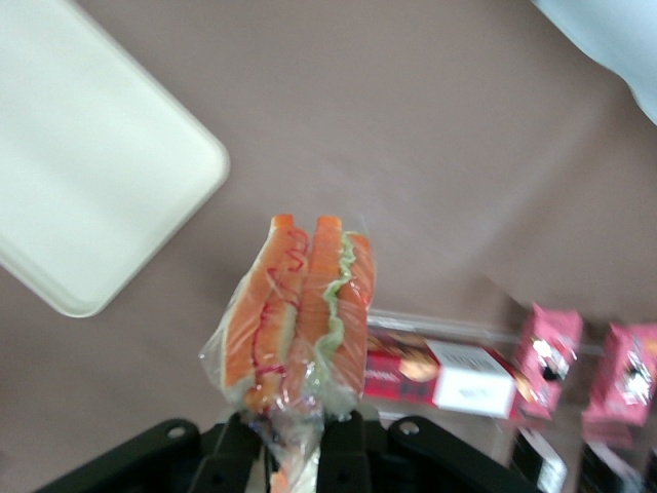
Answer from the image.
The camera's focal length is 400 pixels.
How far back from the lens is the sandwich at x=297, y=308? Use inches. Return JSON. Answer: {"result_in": 5.2}
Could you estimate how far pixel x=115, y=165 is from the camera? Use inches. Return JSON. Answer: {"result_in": 17.6}
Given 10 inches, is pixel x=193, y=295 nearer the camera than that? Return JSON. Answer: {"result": false}
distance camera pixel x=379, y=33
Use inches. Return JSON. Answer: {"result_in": 17.9}
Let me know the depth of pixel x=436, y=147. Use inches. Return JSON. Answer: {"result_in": 18.6}
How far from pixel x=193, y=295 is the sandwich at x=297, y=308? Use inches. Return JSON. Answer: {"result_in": 14.6}
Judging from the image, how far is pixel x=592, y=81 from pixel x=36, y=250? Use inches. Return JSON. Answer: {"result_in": 27.1}
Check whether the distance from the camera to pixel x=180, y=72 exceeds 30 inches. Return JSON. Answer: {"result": false}
